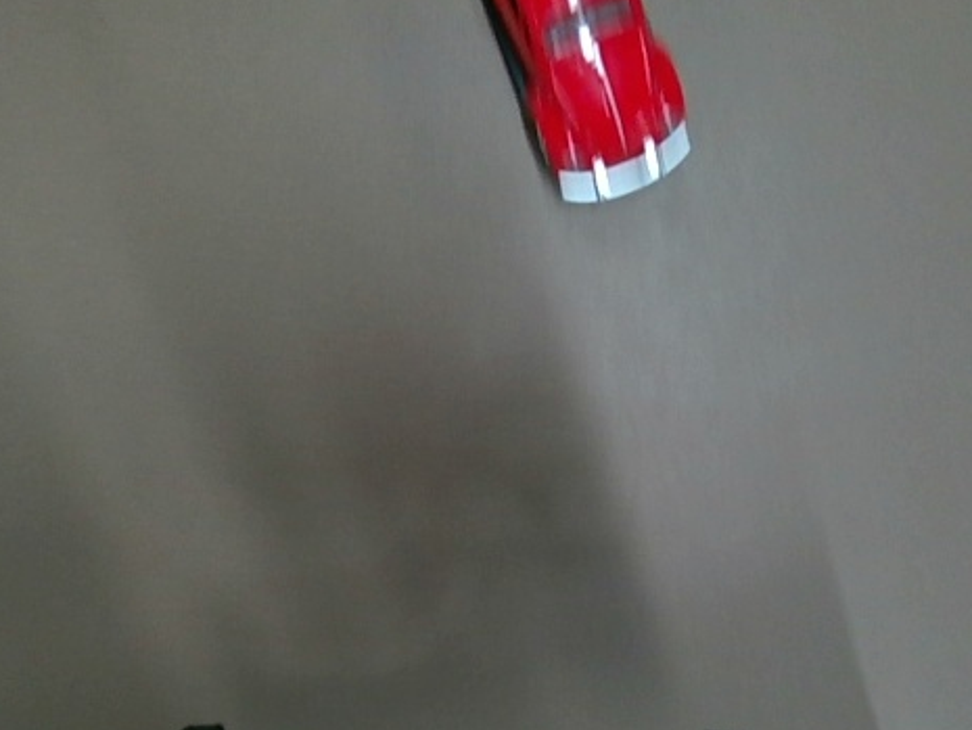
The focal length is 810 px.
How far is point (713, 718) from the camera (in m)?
0.299
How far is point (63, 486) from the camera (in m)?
0.285
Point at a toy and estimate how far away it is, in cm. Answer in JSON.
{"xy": [582, 67], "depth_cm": 23.9}
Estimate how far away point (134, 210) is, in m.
0.268
